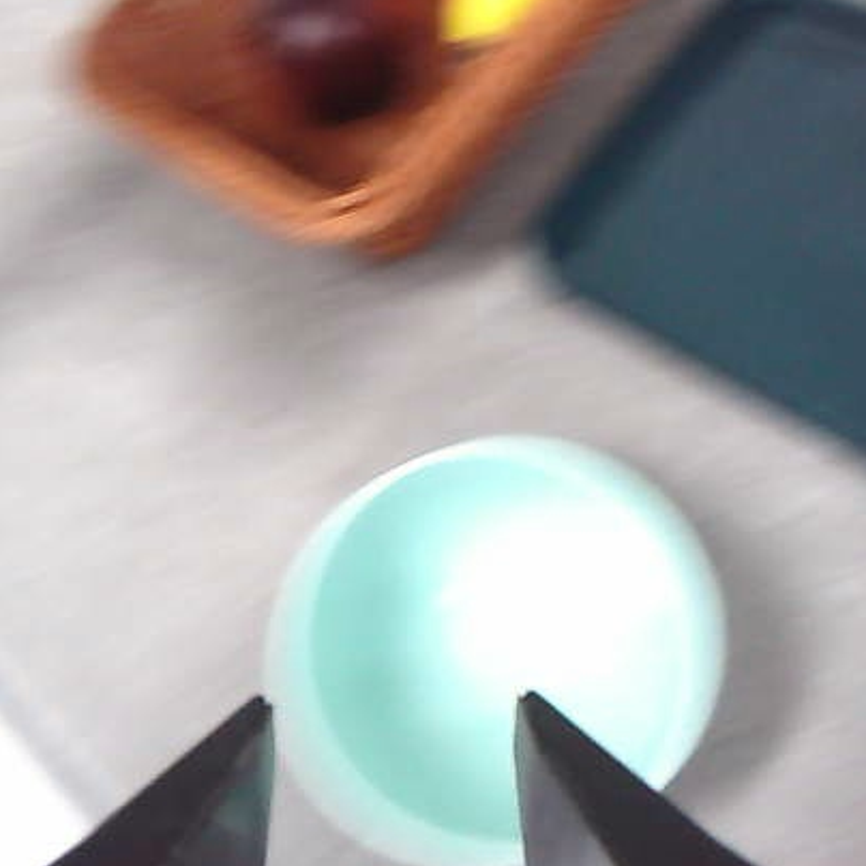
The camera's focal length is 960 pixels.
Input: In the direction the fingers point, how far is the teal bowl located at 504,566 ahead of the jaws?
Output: about 195 mm
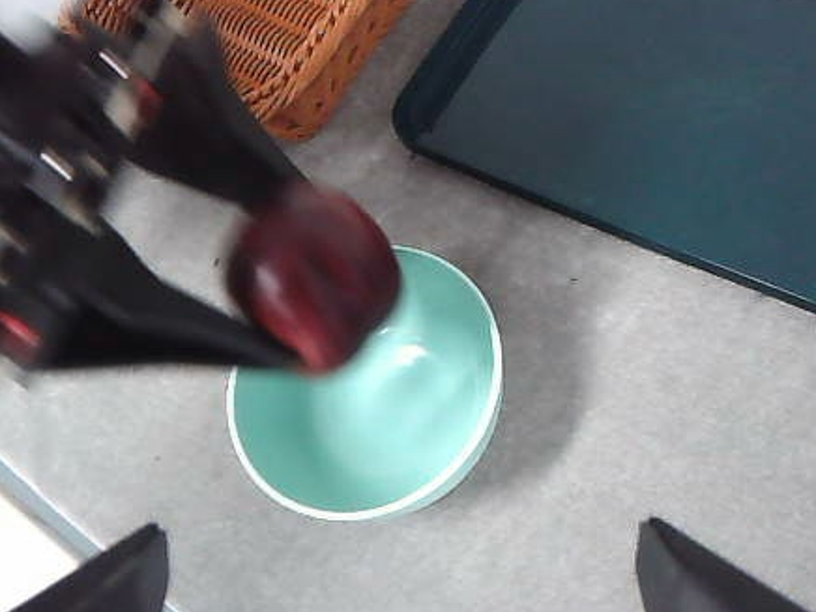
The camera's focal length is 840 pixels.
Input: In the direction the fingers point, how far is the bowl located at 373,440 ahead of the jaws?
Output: about 245 mm
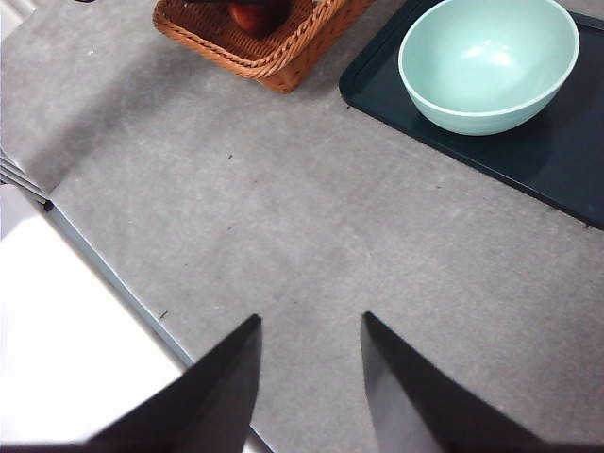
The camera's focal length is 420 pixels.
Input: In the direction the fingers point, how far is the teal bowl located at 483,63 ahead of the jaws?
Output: about 278 mm
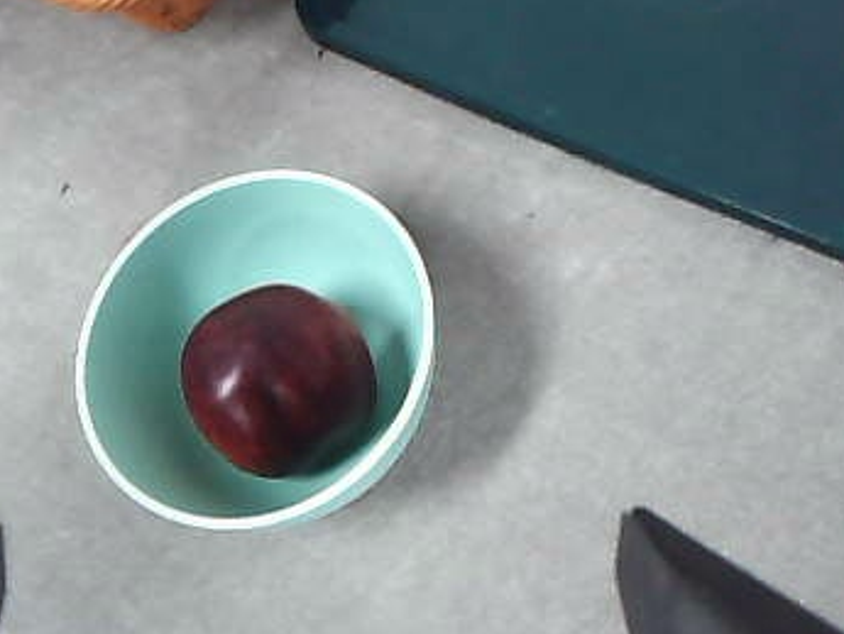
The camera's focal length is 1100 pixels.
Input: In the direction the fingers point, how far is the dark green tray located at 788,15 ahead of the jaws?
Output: about 292 mm
